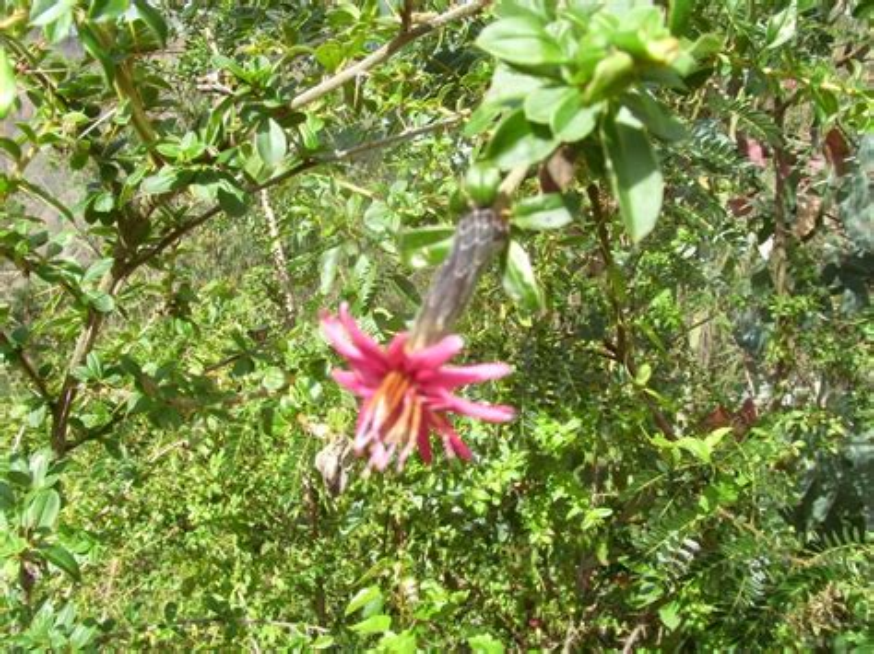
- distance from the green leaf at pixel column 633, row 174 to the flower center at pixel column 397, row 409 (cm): 11
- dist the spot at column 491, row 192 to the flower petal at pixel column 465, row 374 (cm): 6
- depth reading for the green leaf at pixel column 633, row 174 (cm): 48
